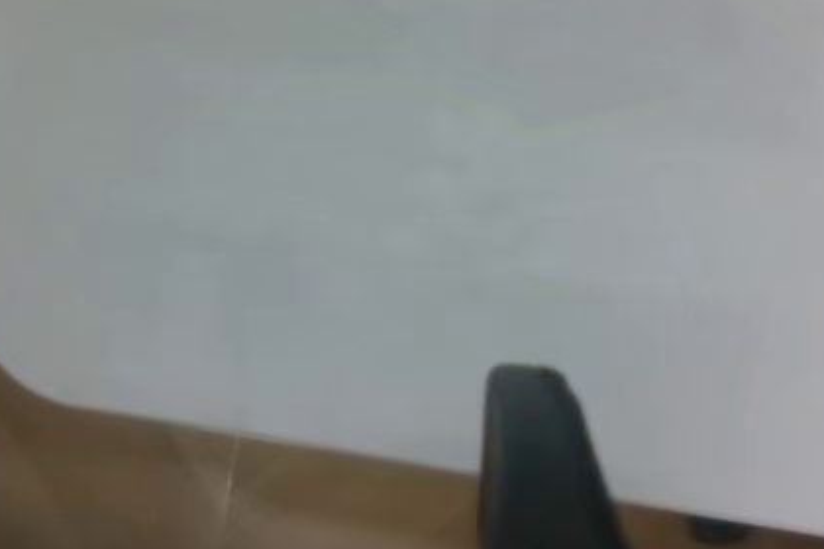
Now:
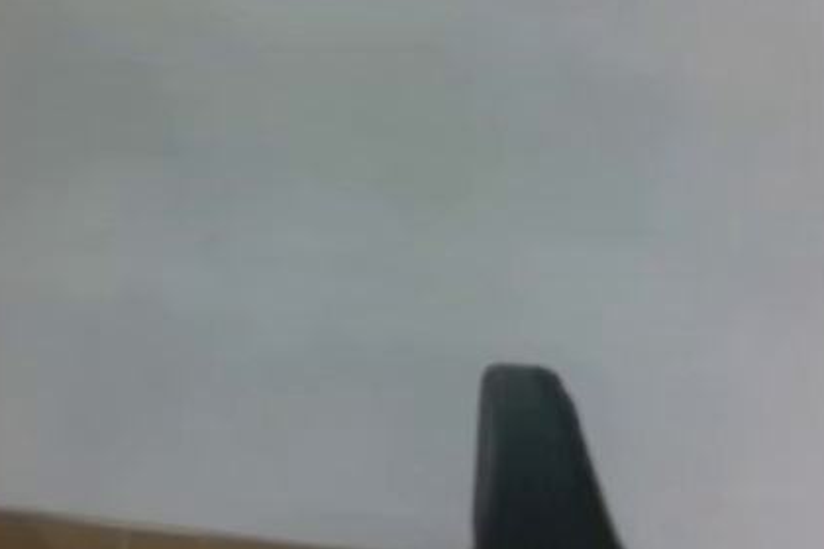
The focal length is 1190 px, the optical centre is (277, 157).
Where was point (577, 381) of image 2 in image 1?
[704, 322]
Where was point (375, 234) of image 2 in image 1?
[509, 176]
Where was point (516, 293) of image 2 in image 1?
[646, 236]
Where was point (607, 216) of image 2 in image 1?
[740, 163]
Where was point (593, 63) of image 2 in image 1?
[732, 10]
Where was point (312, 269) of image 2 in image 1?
[447, 209]
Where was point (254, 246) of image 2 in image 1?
[391, 185]
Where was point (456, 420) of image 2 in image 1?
[583, 356]
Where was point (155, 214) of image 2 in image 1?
[298, 153]
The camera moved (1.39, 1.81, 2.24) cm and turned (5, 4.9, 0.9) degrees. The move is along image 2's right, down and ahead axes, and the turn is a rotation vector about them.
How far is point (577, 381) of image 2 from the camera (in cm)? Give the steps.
Same point in image 1: (704, 322)
Lens distortion: small
With the camera's turn undone = (704, 322) rotated by (-5, -4.9, -0.9) degrees = (601, 418)
Shift in y = 418 - 381 = 37 px
Pixels from centre = 418 - 157 = 261 px
Depth = (focal length * move down - pixels from centre * move ahead) / shift = (1190 * 1.81 - 261 * 2.24) / 37 = (2153.9 - 584.64) / 37 = 1569.26 / 37 = 42.4 cm
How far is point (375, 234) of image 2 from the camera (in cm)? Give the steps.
Same point in image 1: (509, 176)
Lens distortion: small
With the camera's turn undone = (509, 176) rotated by (-5, -4.9, -0.9) degrees = (407, 277)
Shift in y = 277 - 234 = 43 px
Pixels from centre = 277 - 157 = 120 px
Depth = (focal length * move down - pixels from centre * move ahead) / shift = (1190 * 1.81 - 120 * 2.24) / 43 = (2153.9 - 268.8) / 43 = 1885.1 / 43 = 43.8 cm
